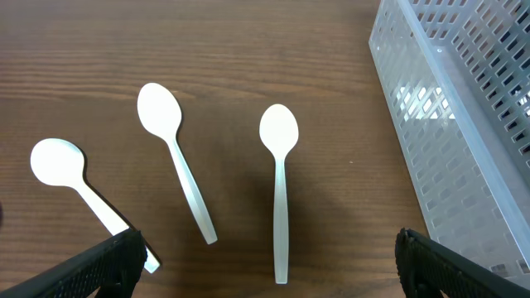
To find the white spoon at x=58, y=158 in the image after spotting the white utensil at x=278, y=127, should I look right or left? -> Left
Which should a helper touch first if told to work through the objects from left to right in this photo, the white utensil at x=278, y=127 or the white spoon at x=58, y=158? -> The white spoon
